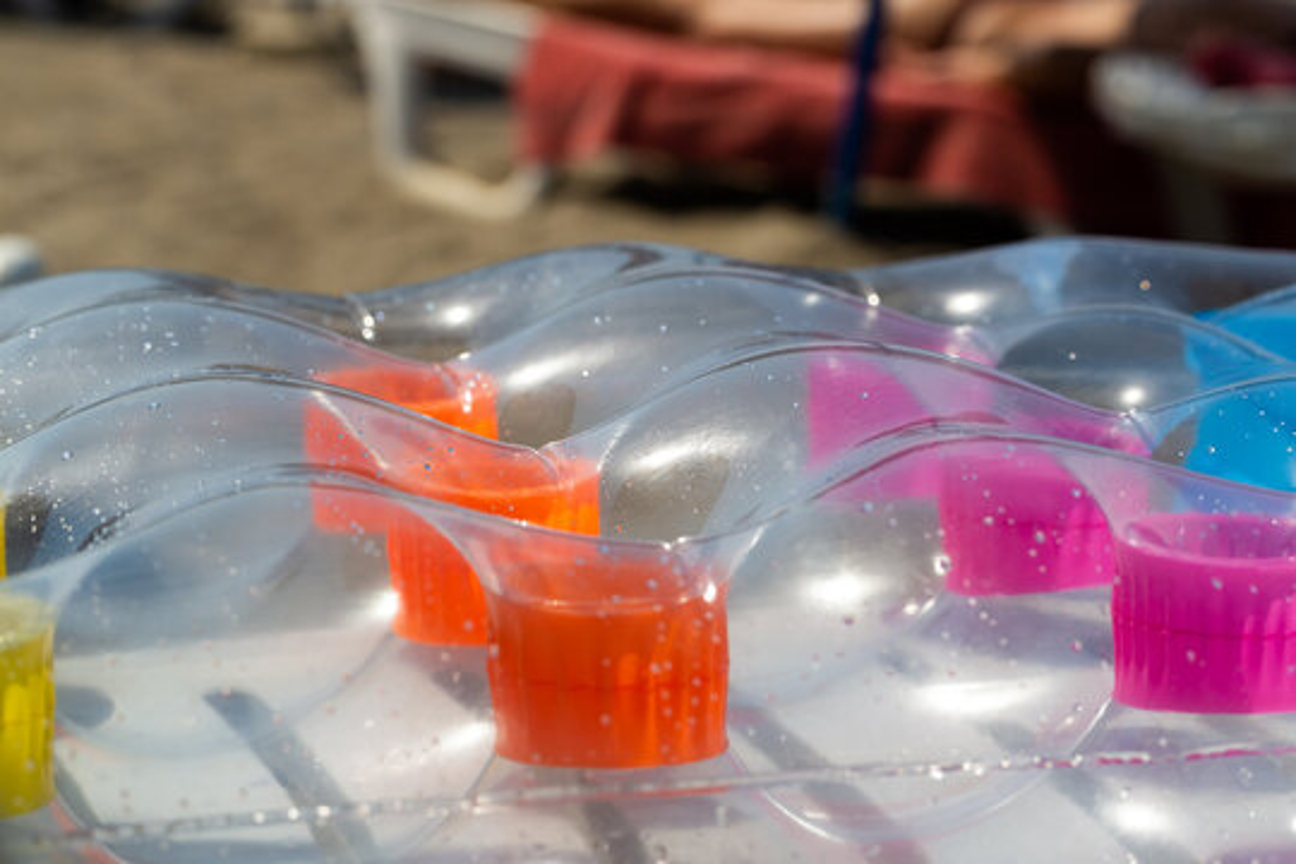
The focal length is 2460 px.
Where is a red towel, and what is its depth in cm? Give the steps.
Location: (771, 114)
Opposite edges: (522, 75), (1050, 157)
Size in pixels = sqrt((1050 - 522)^2 + (157 - 75)^2) = 534 px
Real size ≈ 85.0 cm
Depth = focal length * real size / size in pixels = 2460 * 85.0 / 534 = 391.6 cm
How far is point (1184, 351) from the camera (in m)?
1.790
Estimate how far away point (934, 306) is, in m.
1.889
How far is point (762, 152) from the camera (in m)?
3.951
